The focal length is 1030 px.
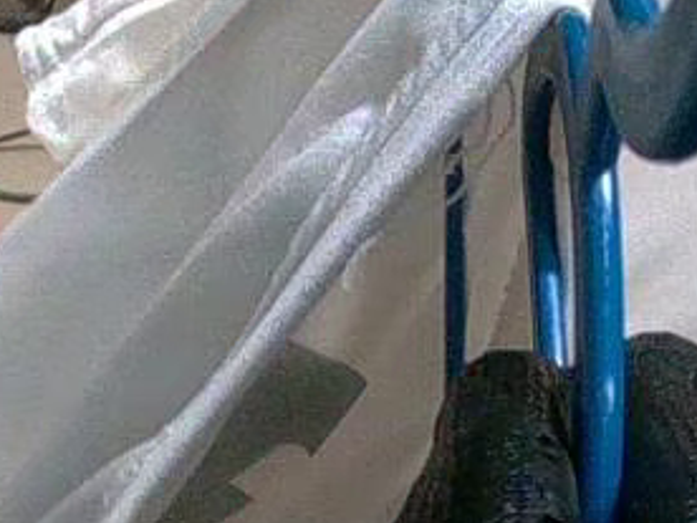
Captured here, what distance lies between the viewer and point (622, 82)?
6.3 centimetres

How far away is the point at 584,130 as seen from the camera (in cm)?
8.1

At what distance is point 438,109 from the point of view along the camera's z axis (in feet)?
0.389

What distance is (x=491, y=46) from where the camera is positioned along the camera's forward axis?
0.371 ft

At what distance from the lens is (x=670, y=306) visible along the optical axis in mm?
673

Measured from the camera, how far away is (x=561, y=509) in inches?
2.52

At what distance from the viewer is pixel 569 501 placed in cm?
6.5

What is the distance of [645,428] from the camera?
72 mm
